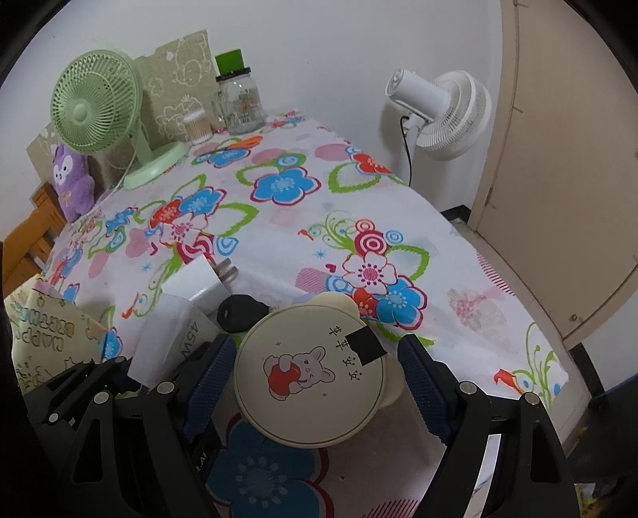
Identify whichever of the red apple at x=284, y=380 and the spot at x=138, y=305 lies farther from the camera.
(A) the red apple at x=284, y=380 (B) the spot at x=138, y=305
(B) the spot at x=138, y=305
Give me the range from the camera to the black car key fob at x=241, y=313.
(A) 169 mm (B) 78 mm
(A) 169 mm
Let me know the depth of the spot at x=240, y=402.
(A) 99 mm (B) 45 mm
(A) 99 mm
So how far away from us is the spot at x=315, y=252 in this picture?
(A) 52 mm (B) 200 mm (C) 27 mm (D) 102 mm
(B) 200 mm
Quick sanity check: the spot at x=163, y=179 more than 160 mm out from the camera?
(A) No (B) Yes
(B) Yes
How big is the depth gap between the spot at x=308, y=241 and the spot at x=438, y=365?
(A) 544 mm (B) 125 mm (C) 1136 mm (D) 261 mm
(B) 125 mm
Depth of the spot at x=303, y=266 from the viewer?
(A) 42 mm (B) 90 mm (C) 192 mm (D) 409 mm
(C) 192 mm
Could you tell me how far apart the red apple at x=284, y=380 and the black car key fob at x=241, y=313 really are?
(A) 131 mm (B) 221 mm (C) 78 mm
(C) 78 mm
